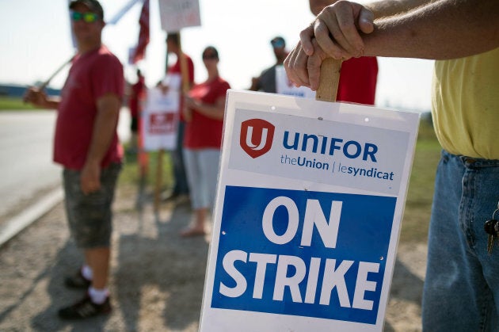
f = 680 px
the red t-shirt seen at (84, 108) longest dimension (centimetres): 73.5
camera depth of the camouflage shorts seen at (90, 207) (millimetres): 4019
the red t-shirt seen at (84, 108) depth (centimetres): 395.8
